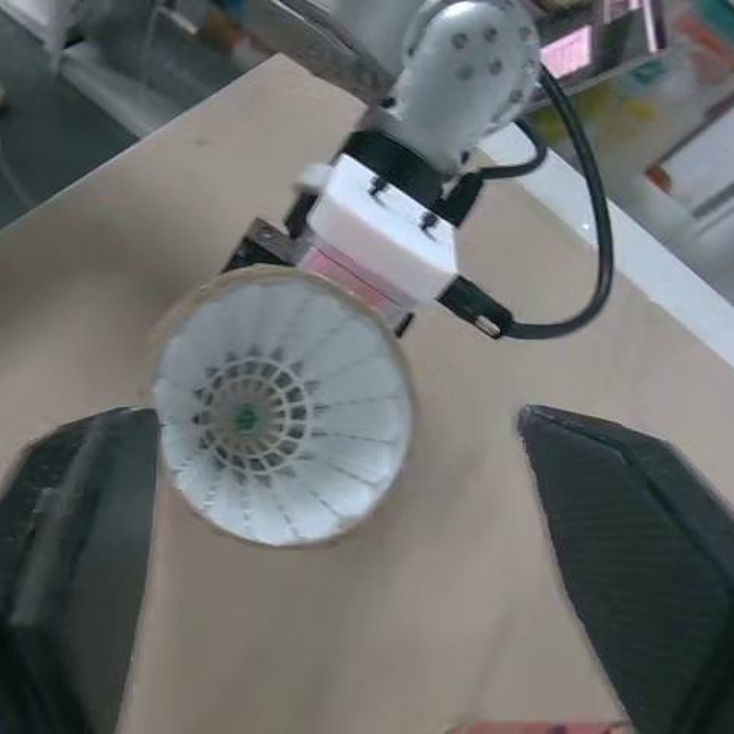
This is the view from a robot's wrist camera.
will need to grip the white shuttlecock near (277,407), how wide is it 2.6 inches
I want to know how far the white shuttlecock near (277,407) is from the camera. 6.7 inches
